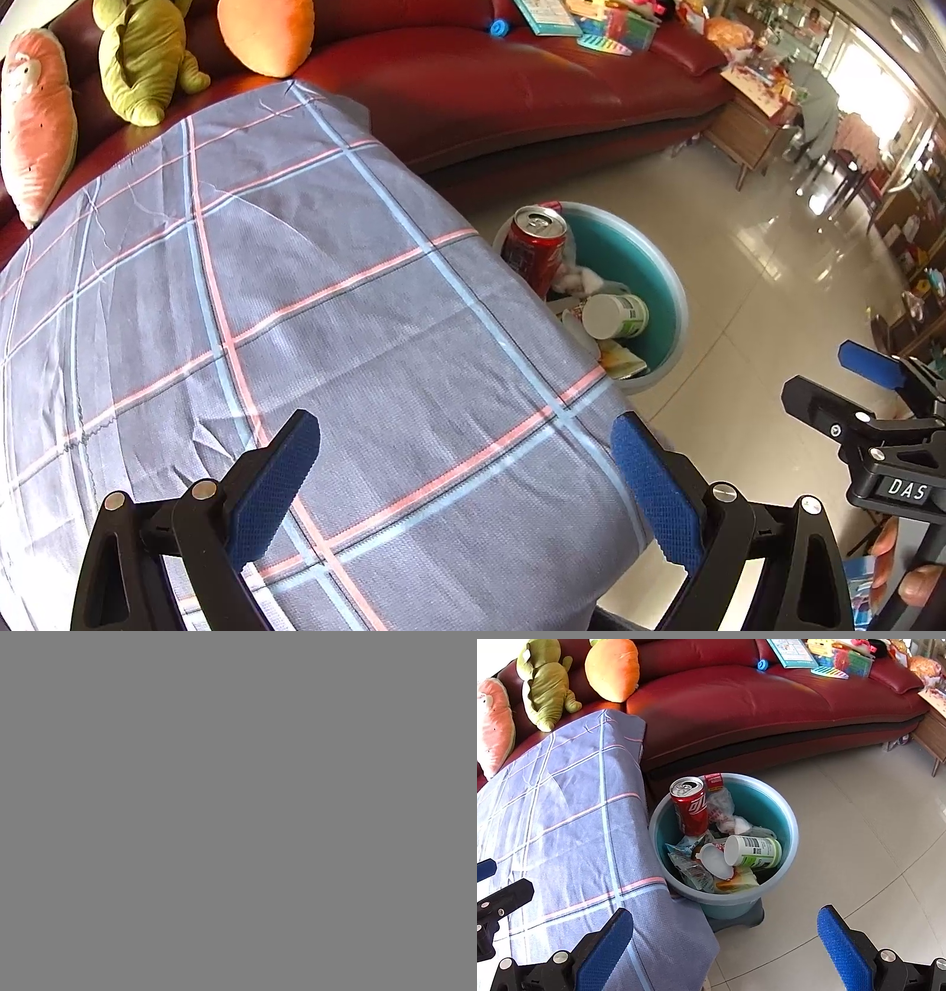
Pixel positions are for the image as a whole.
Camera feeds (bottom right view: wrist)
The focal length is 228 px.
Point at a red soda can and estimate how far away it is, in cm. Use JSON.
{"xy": [690, 806], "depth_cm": 34.6}
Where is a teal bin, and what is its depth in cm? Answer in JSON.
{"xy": [784, 826], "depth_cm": 36.6}
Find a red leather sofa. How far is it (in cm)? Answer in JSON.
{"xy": [747, 701], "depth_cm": 60.1}
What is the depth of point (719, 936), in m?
0.673
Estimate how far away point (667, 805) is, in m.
0.371
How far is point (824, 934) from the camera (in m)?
0.097
